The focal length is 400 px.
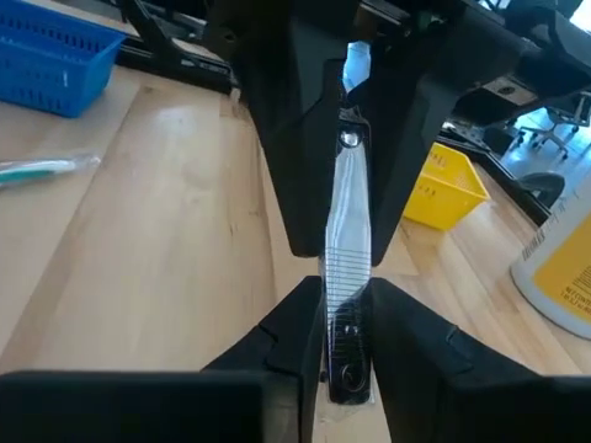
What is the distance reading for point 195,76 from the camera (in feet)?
1.70

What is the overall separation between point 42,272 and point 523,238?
0.49m

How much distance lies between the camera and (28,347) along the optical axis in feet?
0.64

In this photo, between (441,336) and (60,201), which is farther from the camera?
(60,201)

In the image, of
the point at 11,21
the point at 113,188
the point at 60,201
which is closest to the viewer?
the point at 60,201

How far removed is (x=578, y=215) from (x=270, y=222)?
0.27 metres

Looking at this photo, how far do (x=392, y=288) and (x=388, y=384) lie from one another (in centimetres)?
2.2

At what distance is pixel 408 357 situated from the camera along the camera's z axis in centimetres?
7.2

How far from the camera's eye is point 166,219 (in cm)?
30.0

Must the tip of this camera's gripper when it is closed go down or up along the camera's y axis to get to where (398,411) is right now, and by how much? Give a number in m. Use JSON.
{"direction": "down", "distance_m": 0.019}

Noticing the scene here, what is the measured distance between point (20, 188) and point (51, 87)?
0.380 feet

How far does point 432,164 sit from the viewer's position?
47.6 cm

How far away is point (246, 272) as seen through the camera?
0.28 meters

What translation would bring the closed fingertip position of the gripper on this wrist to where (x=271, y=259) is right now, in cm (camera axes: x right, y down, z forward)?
(-3.3, 0.9, 19.4)

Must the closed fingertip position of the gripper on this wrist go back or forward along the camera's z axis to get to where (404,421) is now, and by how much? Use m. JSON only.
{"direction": "back", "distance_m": 0.032}

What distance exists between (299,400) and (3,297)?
21.3 centimetres

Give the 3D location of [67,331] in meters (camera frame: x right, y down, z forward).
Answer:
(-0.116, 0.056, 0.208)

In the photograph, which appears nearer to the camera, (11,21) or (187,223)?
(187,223)

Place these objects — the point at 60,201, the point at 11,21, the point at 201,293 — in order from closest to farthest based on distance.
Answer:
the point at 201,293
the point at 60,201
the point at 11,21

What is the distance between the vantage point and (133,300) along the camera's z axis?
235 millimetres

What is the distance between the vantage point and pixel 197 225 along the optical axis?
0.31 metres

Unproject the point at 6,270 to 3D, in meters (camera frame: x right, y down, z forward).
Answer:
(-0.158, 0.027, 0.226)

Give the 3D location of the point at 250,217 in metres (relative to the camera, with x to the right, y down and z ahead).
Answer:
(-0.037, -0.004, 0.335)

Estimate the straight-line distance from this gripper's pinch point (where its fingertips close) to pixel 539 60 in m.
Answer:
0.11

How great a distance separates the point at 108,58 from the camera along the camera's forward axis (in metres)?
0.39

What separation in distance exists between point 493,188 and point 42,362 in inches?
22.90
